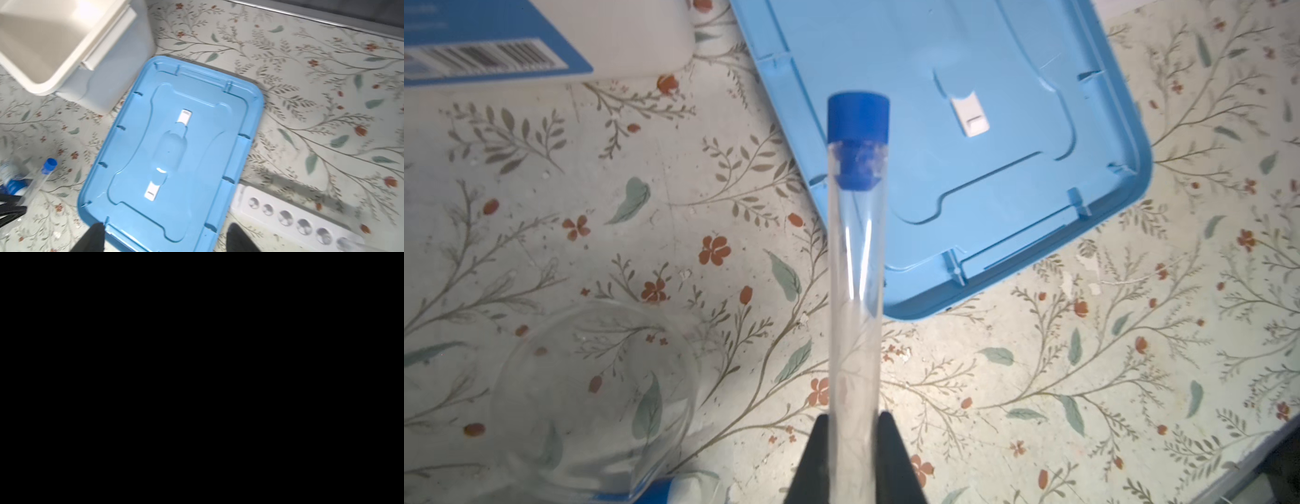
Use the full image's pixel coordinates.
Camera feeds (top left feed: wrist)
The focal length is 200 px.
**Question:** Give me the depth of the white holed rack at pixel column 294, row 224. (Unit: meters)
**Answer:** 0.286 m from the camera.

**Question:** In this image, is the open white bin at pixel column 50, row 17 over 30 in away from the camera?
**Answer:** No

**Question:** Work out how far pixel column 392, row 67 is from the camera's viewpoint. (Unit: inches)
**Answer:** I'd estimate 15.3 in.

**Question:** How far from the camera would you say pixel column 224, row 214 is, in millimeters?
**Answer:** Looks like 321 mm.

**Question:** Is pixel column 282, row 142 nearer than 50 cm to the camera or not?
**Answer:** Yes

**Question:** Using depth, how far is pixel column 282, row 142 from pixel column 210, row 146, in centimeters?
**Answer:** My estimate is 11.8 cm.

